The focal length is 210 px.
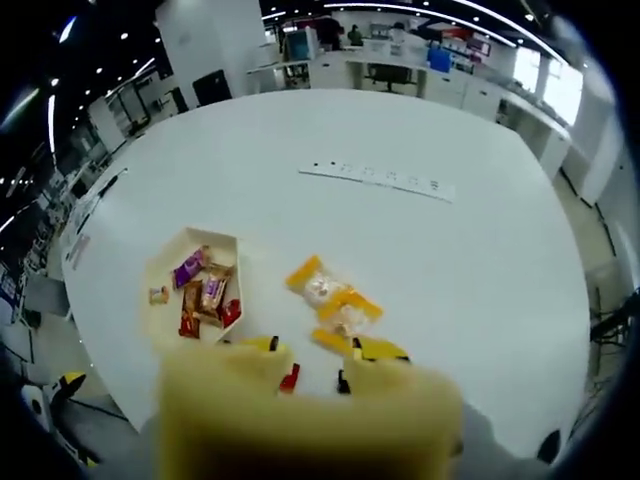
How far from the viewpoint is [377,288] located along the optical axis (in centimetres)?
24.5

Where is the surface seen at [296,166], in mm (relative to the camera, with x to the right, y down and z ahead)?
(-41, -157, 397)

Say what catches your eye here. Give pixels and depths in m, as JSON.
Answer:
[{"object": "tray", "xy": [160, 267], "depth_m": 0.279}, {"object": "red bar", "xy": [291, 378], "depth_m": 0.191}, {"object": "yellow packets", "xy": [335, 300], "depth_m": 0.227}, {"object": "flat white strip", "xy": [375, 178], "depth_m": 0.352}]

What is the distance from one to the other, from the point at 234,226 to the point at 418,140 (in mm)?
450

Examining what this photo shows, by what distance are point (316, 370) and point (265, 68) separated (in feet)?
8.689

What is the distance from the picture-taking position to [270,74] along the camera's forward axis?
219.1cm

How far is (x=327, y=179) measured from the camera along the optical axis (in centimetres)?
36.5

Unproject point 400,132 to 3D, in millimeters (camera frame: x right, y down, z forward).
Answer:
(209, -283, 443)

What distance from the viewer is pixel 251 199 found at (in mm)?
359

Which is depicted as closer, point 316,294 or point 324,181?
point 316,294

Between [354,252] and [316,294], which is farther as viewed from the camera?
[354,252]

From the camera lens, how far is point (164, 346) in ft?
0.719

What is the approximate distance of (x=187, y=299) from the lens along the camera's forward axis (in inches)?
9.53

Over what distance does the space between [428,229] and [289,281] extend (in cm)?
21.2

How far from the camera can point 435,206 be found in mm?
304

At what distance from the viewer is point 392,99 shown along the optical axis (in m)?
0.595

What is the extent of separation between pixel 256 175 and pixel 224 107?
28.90 inches

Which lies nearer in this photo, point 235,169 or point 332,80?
point 235,169
